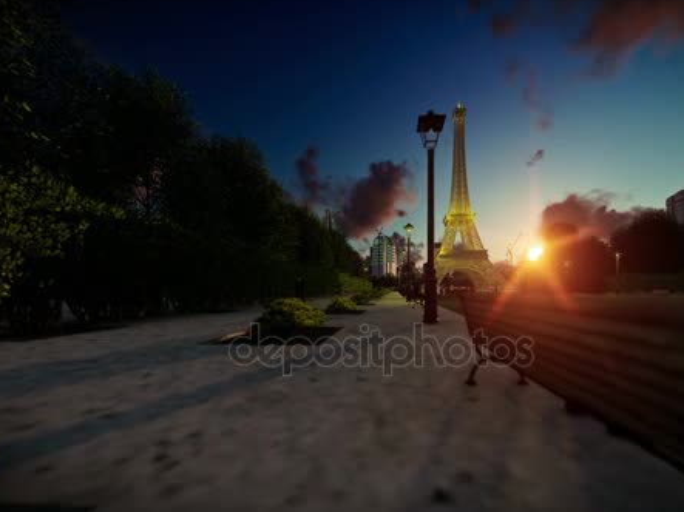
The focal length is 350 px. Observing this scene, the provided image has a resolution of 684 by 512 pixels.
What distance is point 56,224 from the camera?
9636 mm

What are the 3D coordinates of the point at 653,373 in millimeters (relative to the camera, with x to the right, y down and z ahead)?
(1318, 500, 1351)

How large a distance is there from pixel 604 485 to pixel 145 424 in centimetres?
368

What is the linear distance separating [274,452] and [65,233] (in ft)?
29.8

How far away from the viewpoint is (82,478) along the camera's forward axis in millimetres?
2573

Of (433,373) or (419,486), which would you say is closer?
(419,486)

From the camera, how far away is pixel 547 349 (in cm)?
253

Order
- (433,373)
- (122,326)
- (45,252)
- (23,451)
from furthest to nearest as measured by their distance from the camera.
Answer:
(122,326), (45,252), (433,373), (23,451)

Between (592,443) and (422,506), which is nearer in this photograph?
(422,506)

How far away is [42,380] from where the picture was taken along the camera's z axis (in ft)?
16.9

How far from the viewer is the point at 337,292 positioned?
45545mm

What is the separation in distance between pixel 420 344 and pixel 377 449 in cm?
460

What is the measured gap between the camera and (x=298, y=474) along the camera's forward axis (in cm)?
244

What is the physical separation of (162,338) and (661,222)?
198 feet

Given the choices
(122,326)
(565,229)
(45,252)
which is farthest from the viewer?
(565,229)

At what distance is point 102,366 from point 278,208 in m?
21.9

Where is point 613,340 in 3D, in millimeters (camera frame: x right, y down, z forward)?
(1345, 417, 1602)

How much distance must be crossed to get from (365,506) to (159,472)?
4.79 ft

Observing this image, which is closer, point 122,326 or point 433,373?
point 433,373

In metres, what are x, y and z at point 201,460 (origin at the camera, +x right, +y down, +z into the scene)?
(-1.00, 1.49, 2.72)

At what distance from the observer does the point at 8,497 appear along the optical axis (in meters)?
2.41

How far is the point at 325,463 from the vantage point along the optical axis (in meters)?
2.57

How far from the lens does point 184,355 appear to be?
6552 millimetres
